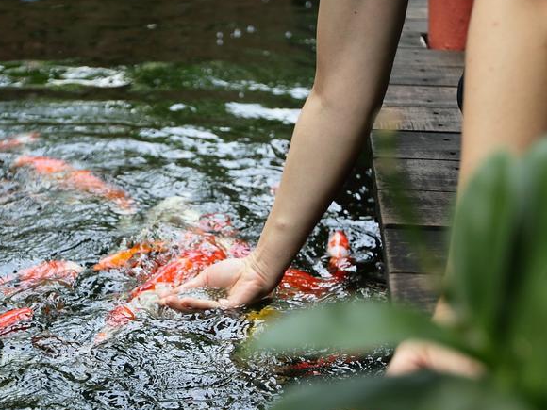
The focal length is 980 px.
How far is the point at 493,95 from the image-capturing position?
1434 mm

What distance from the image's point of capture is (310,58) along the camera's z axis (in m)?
5.34

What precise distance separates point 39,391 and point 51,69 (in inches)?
121

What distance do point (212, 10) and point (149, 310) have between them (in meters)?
4.16

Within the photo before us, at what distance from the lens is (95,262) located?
293 centimetres

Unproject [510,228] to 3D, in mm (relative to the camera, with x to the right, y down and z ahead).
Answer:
(194, 20, 833)

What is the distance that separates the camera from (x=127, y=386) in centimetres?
227

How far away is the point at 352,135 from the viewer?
2341 mm

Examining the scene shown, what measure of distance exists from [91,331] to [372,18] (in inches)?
41.2

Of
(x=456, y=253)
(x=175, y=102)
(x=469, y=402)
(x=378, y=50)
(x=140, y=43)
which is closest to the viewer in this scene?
(x=469, y=402)

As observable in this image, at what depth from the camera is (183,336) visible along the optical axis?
248 cm

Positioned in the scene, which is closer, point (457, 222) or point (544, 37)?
point (457, 222)

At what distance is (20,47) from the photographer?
17.9 ft

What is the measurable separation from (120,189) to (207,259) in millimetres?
707

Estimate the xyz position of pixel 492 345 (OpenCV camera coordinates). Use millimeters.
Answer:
(178, 115, 818)

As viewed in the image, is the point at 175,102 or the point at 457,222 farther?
the point at 175,102

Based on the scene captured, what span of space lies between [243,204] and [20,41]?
270 centimetres

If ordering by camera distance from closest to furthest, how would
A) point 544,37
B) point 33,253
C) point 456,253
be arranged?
point 456,253, point 544,37, point 33,253

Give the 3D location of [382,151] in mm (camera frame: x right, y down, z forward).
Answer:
(310, -152, 2894)

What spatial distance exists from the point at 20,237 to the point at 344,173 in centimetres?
119

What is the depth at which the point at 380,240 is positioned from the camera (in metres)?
3.25

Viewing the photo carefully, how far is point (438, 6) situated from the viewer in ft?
14.0

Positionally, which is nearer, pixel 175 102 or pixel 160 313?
pixel 160 313
